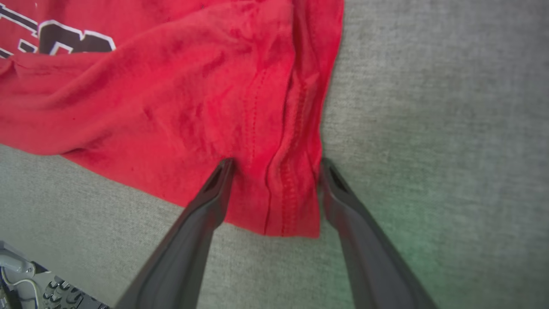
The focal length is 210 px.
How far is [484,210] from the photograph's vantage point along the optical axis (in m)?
0.079

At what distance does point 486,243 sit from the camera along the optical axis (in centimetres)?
7.9

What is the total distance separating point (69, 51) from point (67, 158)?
0.248ft

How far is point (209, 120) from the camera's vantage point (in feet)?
0.352

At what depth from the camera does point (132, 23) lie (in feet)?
0.401

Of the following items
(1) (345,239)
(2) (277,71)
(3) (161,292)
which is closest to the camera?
(3) (161,292)

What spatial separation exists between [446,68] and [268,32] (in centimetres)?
7.5

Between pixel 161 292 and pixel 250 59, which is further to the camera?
pixel 250 59

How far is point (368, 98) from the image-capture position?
0.292 ft

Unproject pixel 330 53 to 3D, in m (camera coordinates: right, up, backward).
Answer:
(0.025, 0.044, -0.091)

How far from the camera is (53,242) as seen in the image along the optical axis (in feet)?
0.507

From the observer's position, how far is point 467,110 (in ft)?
0.262

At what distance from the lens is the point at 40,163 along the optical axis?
153mm

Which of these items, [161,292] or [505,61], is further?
[505,61]

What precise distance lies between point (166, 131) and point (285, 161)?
0.222ft

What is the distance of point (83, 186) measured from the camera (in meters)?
0.137

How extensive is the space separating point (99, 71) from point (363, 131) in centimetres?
15.1

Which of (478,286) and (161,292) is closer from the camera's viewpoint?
(161,292)

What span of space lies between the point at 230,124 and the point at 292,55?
0.139 ft

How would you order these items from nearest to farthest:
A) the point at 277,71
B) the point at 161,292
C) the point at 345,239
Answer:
the point at 161,292
the point at 345,239
the point at 277,71

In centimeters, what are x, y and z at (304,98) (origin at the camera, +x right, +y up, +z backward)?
(1.3, 2.4, -9.2)

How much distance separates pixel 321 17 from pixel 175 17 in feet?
0.266

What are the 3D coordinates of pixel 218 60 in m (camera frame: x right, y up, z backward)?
(-0.028, 0.046, -0.104)
